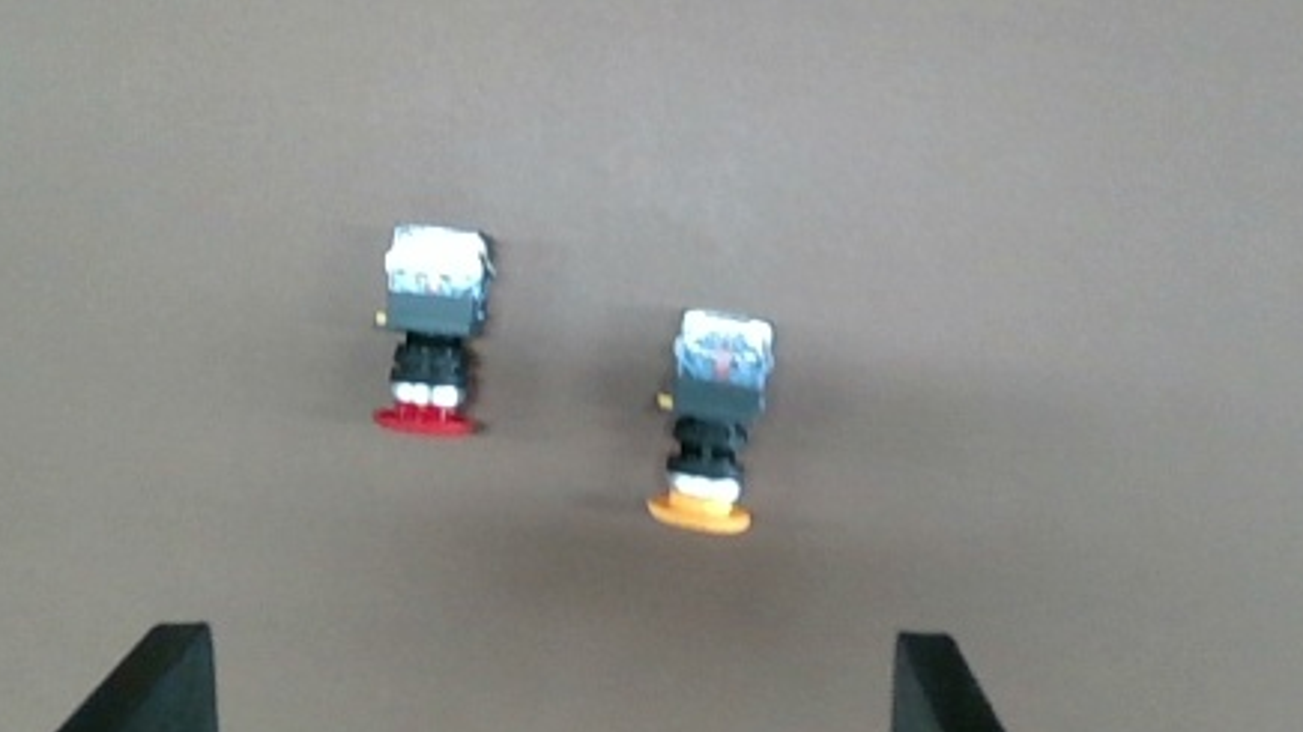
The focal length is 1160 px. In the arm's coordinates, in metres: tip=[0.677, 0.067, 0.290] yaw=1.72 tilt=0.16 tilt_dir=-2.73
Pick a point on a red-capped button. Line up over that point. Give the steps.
Red-capped button: pixel (431, 330)
Where the gripper would land: (638, 421)
Error right in the picture ≈ -0.075 m
Error up in the picture ≈ 0.038 m
Picture right, in the arm's axes = (cos(yaw), sin(yaw)) = (cos(1.72), sin(1.72)) = (-0.149, 0.989)
Picture up, in the arm's axes = (-sin(yaw), cos(yaw)) = (-0.989, -0.149)
Move = error right × picture right + error up × picture up = -0.075 × (-0.149, 0.989) + 0.038 × (-0.989, -0.149) = (-0.026, -0.080) m
Goal = tip + move = (0.677, 0.067) + (-0.026, -0.080) = (0.651, -0.013) m
Distance to move = √((-0.026)² + (-0.080)²) = 0.084 m
Lined up already (within 0.02 m)? 0.084 ≥ 0.02, so no
